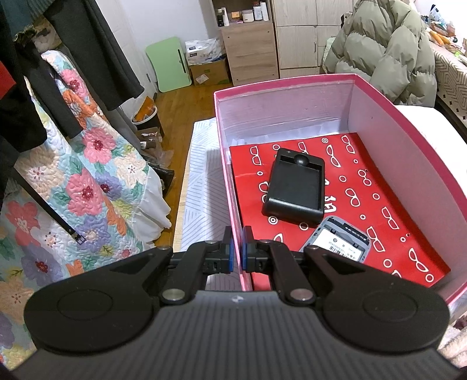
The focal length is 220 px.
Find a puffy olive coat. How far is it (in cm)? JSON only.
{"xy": [385, 50], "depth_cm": 65.4}
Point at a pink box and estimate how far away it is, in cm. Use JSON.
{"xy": [409, 123], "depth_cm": 16.9}
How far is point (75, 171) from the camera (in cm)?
53.7
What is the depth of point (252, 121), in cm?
28.4
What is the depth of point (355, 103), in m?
0.27
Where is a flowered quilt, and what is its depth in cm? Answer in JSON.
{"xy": [88, 181], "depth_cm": 58.6}
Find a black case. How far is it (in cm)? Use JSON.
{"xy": [295, 190], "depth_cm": 22.0}
